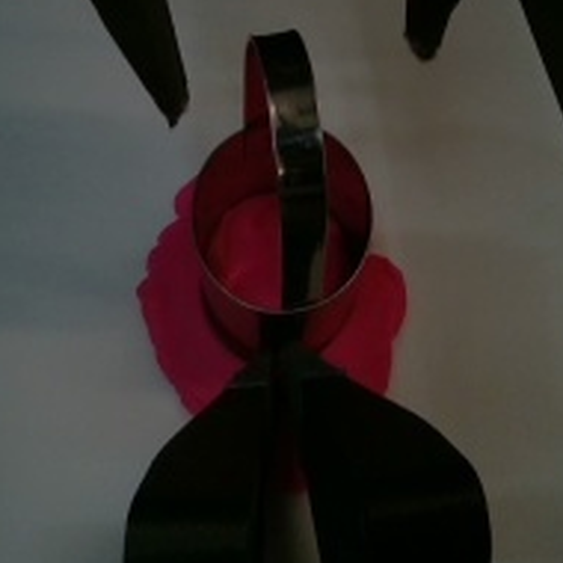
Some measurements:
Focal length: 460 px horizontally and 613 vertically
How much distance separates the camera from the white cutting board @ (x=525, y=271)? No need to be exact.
7 in

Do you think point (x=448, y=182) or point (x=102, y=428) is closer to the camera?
Point (x=102, y=428)

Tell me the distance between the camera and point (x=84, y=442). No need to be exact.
6 in

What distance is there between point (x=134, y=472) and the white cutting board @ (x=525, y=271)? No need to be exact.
6 in

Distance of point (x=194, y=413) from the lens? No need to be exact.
6 in

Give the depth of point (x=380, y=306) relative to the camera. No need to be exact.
6 in

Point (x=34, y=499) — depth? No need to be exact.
5 in

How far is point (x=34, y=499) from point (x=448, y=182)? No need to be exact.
7 in

